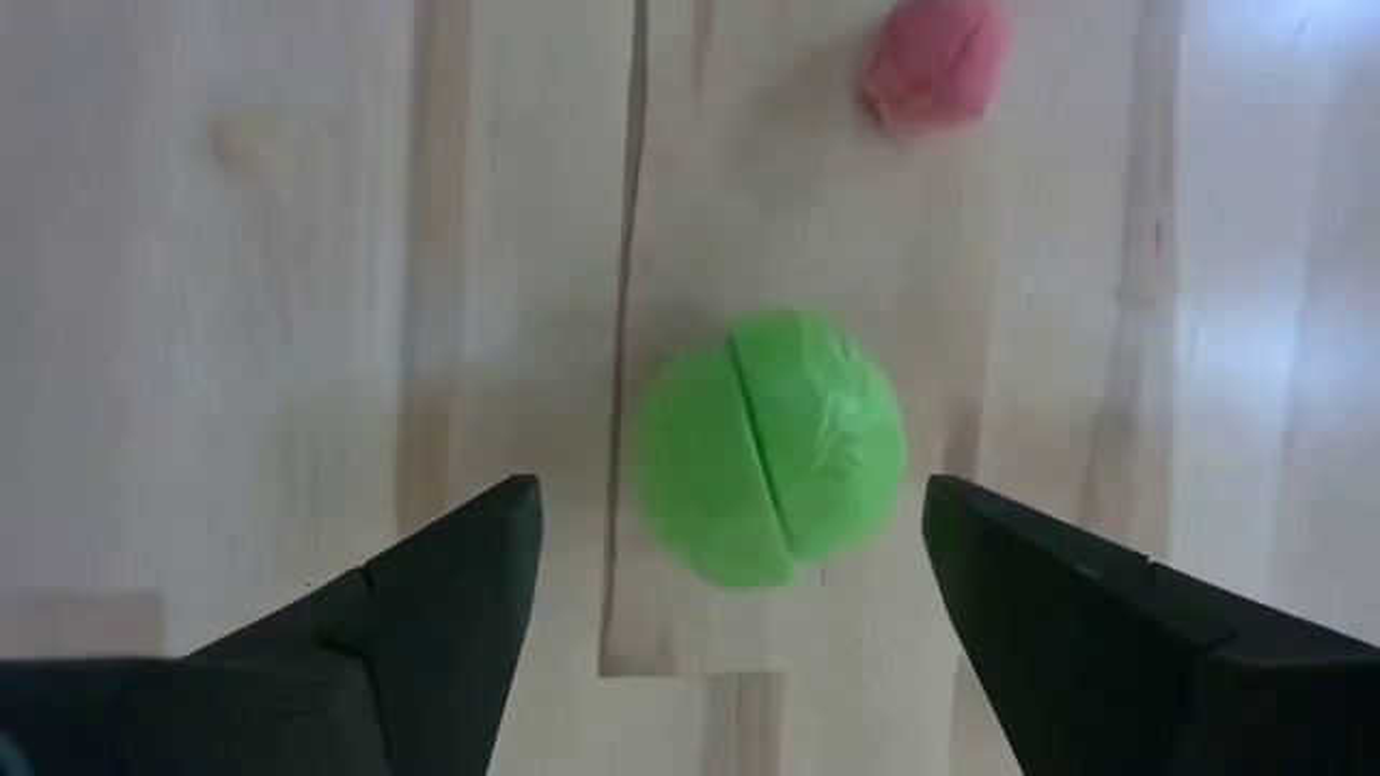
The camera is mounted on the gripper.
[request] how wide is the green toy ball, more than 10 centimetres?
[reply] No
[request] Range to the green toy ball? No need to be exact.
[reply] About 12 centimetres
